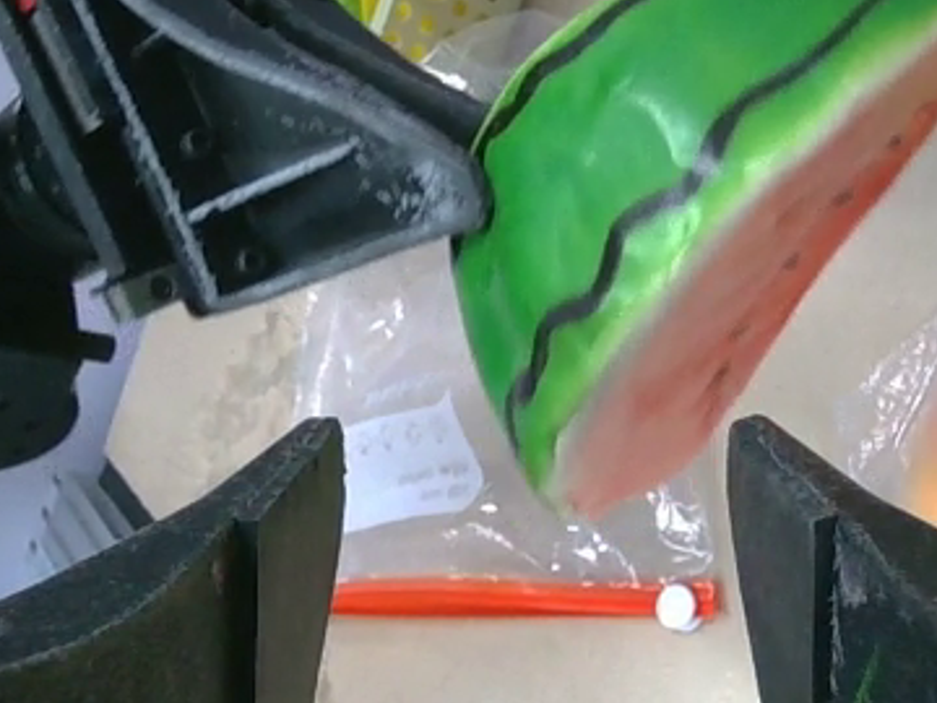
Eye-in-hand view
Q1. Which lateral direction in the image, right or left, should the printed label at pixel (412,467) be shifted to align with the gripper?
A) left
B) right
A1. B) right

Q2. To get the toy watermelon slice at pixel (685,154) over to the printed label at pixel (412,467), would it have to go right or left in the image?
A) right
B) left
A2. B) left

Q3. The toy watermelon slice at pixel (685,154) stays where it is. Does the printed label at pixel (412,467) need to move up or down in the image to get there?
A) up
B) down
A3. A) up

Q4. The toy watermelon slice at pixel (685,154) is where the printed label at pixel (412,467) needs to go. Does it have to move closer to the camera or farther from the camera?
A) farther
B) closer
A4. B) closer

